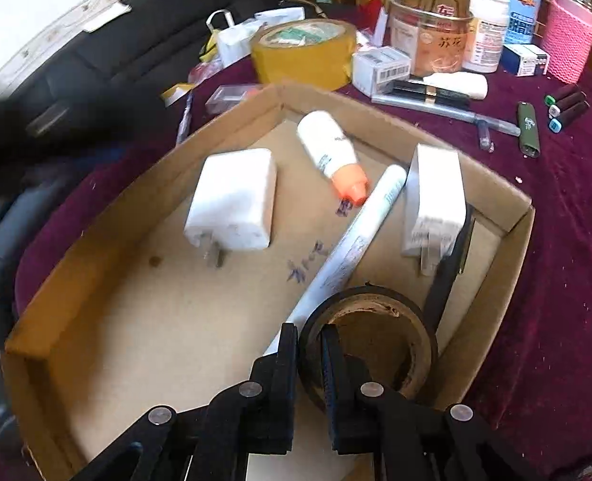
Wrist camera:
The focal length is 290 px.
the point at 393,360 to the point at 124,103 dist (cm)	15
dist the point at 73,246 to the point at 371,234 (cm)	19
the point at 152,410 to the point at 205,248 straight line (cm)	11
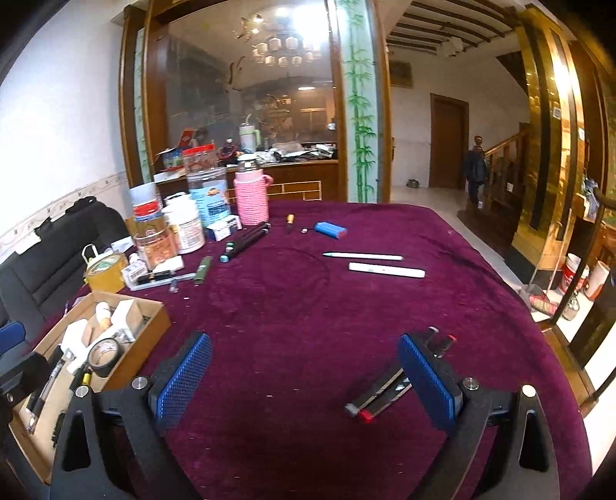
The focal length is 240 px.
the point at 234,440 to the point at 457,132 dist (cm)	548
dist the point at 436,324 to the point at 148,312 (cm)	40
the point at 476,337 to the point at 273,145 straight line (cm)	139
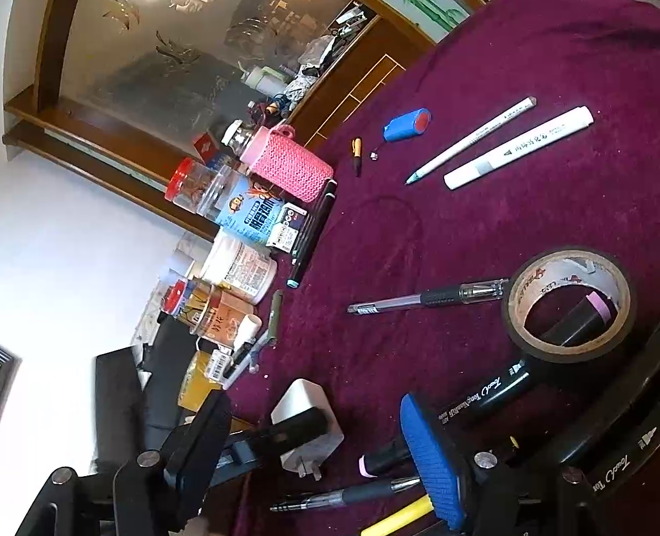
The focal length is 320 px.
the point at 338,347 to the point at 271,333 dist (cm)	14
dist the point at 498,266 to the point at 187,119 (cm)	163
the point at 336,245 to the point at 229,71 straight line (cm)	124
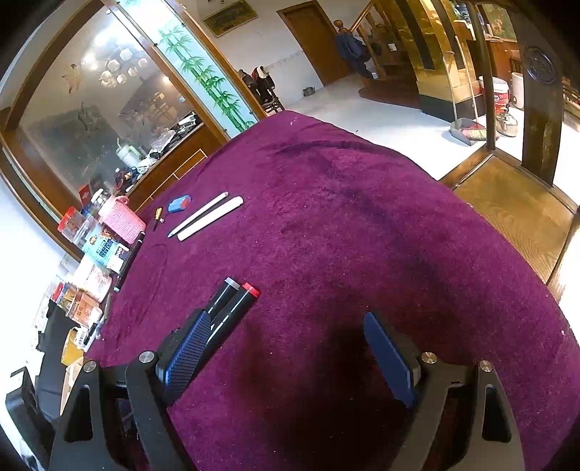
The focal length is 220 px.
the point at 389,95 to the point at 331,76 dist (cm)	246
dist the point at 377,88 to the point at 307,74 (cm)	209
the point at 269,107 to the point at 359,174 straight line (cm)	335
